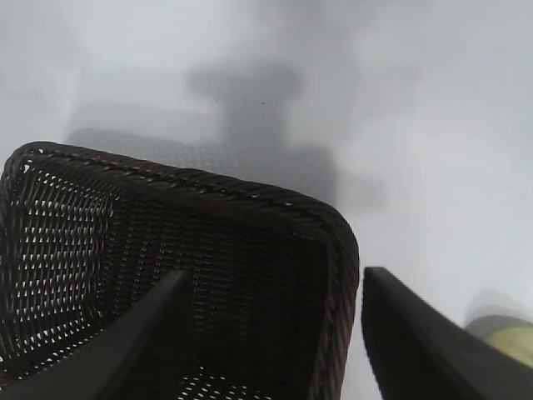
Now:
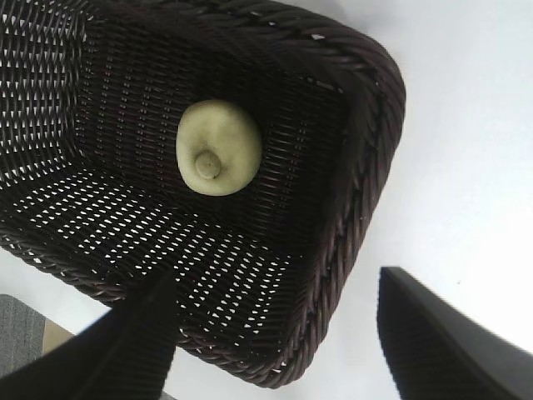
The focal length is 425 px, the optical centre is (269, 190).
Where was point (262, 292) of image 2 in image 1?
out of view
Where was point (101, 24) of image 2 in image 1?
[126, 202]
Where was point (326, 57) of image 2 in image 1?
[294, 218]
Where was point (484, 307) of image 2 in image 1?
out of view
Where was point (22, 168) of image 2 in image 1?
[45, 332]
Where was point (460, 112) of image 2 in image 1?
[426, 254]
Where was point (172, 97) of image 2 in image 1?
[182, 256]
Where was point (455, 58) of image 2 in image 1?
[413, 210]
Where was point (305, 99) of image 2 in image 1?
[294, 251]
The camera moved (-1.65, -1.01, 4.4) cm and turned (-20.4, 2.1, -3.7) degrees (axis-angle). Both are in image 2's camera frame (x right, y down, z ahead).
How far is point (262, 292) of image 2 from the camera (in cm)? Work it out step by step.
Match in image 1: out of view, so can't triangulate
Depth ≈ 28.0 cm
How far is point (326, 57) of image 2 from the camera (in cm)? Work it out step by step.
Match in image 1: (294, 218)
Lens distortion: small
Without the rotation = (294, 218) rotated by (20.4, -2.1, 3.7) degrees = (282, 64)
Parallax in x = 282 - 326 = -44 px
Pixels from centre = 282 - 269 = 13 px
Depth = (focal length * move right - pixels from centre * move ahead) / parallax = (425 * (-1.65) - 13 * 4.4) / (-44) = (-701.25 - 57.2) / (-44) = -758.45 / (-44) = 17.2 cm
